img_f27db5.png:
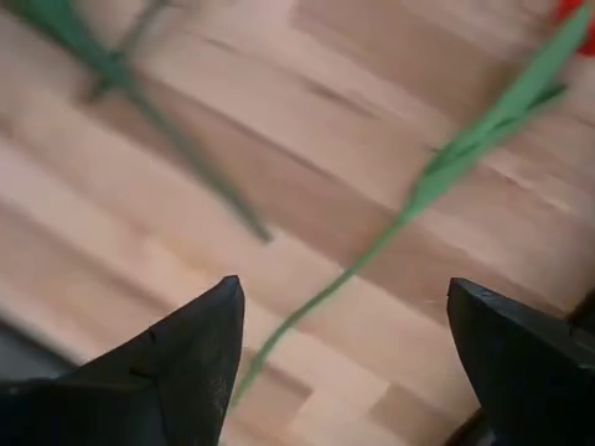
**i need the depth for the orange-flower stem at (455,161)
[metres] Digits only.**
0.191

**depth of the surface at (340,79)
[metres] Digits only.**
0.197

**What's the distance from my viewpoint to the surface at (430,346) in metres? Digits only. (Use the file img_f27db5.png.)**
0.233

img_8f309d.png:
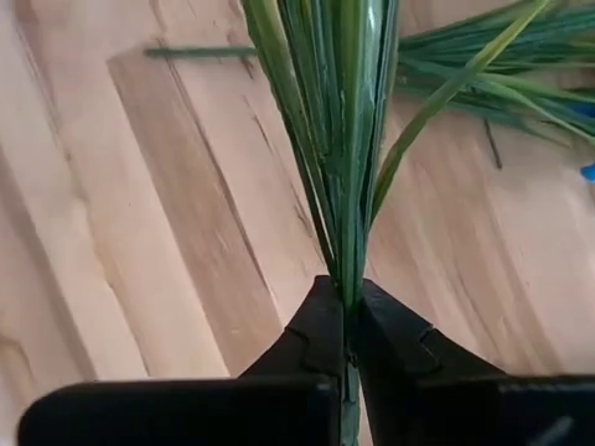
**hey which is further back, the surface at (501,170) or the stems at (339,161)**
surface at (501,170)

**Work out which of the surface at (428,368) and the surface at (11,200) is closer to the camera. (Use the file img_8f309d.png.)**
surface at (428,368)

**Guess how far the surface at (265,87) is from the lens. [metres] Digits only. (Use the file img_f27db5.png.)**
0.208

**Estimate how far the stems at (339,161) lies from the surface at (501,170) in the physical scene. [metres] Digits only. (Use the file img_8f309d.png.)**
0.156

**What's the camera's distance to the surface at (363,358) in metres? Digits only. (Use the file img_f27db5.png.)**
0.249

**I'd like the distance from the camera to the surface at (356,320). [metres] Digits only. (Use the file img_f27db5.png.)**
0.241

